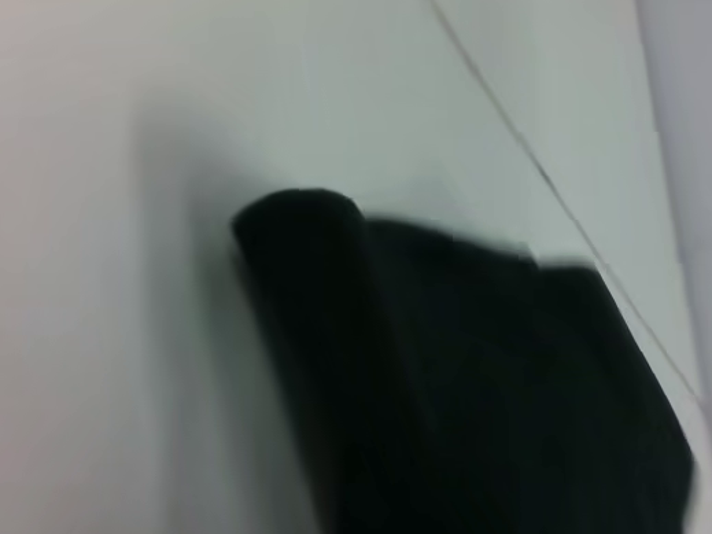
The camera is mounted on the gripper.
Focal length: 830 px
Q1. Which is the more faraway one, pixel <82, 354> or pixel <190, 320>? Format: JSON
A1. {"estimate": "pixel <190, 320>"}

Q2. Which is the more faraway one, pixel <556, 10> or pixel <180, 455>? Format: JSON
A2. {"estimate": "pixel <556, 10>"}

Q3. Please report the distance between the lens and pixel <132, 253>. Answer in centimetres. Format: JSON
A3. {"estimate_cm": 17.4}

Q4. Tell me the distance from the viewpoint to pixel <78, 400>. Answer in centimetres. Format: JSON
A4. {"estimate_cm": 15.1}

